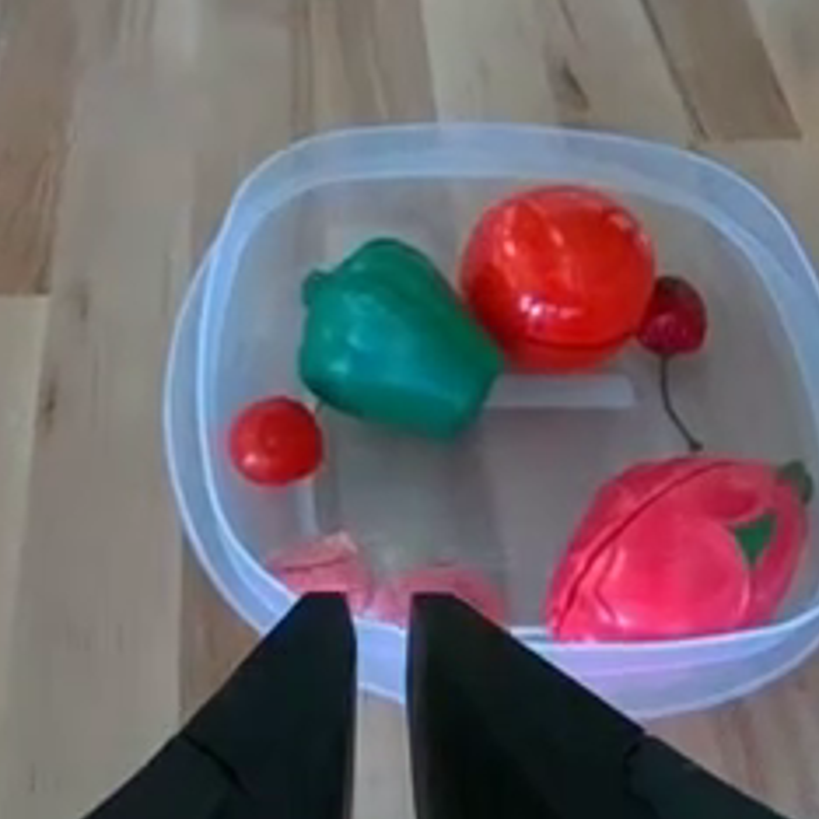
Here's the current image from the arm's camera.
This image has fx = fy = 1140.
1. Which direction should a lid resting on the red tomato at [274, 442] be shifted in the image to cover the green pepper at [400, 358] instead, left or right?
right
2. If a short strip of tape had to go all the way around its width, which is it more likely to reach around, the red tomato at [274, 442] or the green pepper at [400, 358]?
the red tomato
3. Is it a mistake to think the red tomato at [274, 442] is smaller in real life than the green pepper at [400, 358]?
no
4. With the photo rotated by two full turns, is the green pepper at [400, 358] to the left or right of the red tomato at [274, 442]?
right
